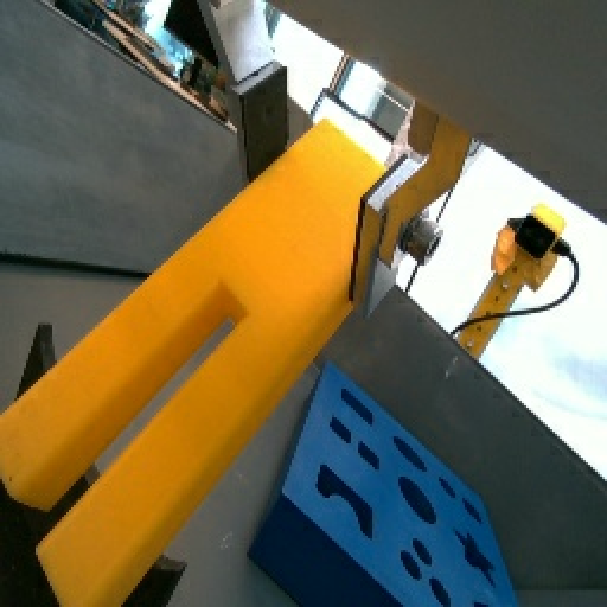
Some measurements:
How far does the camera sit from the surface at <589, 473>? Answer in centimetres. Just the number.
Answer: 43.7
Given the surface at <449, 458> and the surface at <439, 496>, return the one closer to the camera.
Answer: surface at <439, 496>
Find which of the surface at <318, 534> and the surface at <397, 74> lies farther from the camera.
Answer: surface at <318, 534>
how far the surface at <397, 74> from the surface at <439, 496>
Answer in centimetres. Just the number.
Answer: 38.9
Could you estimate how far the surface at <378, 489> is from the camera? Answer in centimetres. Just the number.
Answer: 32.6
